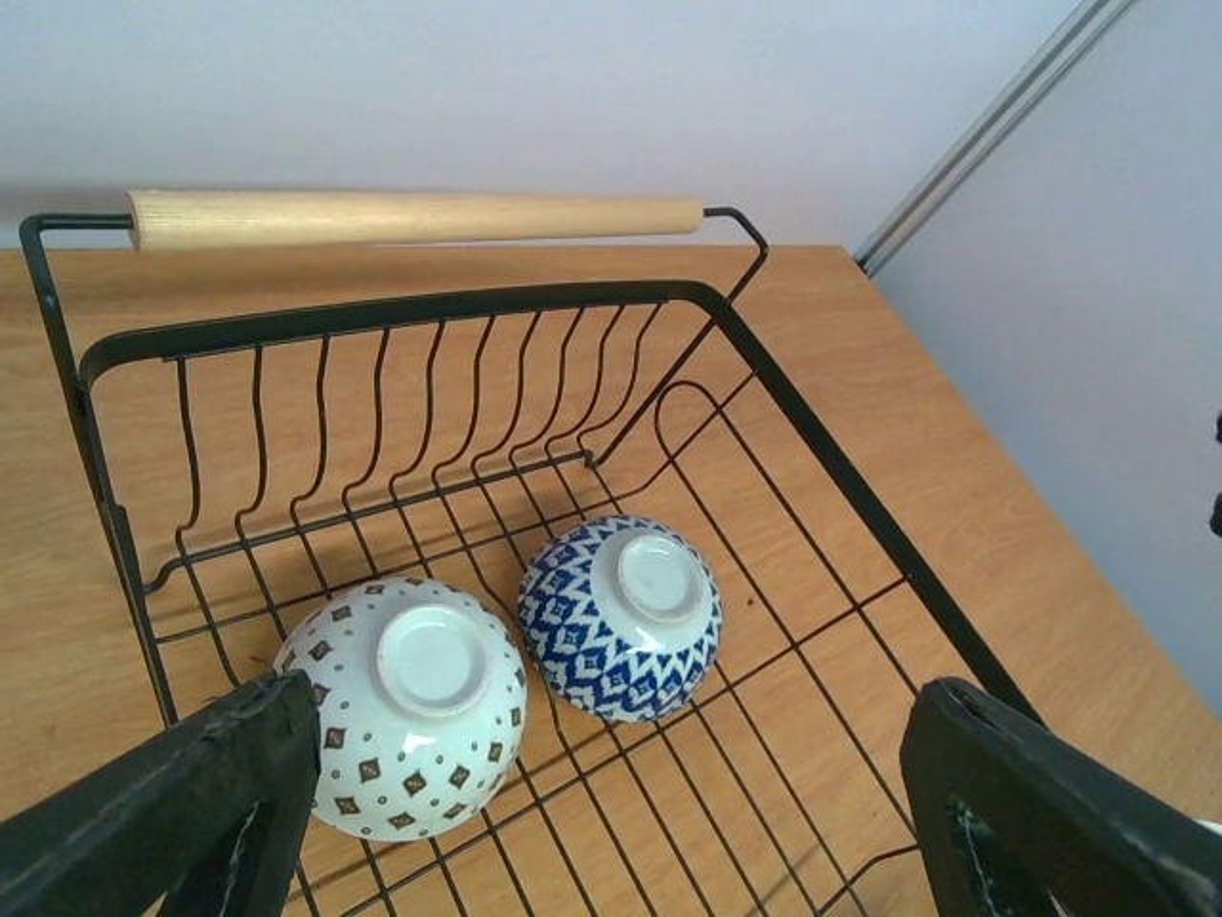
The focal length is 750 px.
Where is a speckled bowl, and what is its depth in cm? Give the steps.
Pixel: (417, 677)
Edge pixels: (376, 581), (442, 832)
Size in the image = sqrt((442 - 376)^2 + (832 - 581)^2) = 260 px
True size: about 10.9 cm
Distance from the camera = focal length * true size / size in the image = 750 * 10.9 / 260 = 31.4 cm
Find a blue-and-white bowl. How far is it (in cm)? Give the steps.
Pixel: (617, 600)
Edge pixels: (578, 528), (670, 711)
Size in the image = sqrt((670 - 578)^2 + (711 - 528)^2) = 205 px
True size: about 10.6 cm
Distance from the camera = focal length * true size / size in the image = 750 * 10.6 / 205 = 38.8 cm
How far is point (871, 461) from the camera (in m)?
0.662
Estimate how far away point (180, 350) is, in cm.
25.6
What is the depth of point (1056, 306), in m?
0.766
